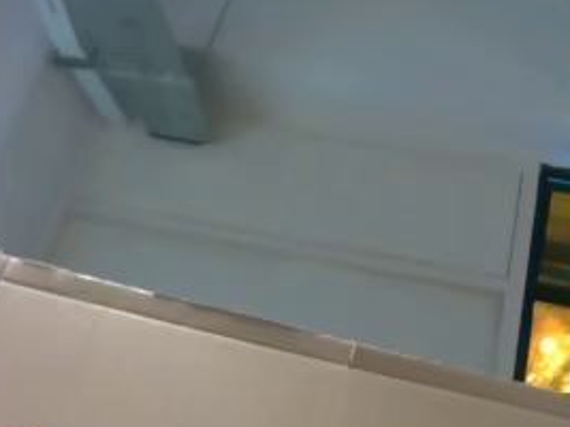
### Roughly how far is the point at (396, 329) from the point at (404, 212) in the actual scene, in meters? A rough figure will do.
About 0.46 meters, straight-line.

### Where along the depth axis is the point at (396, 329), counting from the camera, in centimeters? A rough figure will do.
Close to 248 centimeters.

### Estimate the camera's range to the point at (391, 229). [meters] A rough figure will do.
About 2.62 meters from the camera.

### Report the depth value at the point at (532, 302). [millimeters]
2460 millimeters or so.

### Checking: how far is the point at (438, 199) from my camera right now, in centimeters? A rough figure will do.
The point at (438, 199) sits about 262 centimeters away.

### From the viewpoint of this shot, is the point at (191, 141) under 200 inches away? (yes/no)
Yes

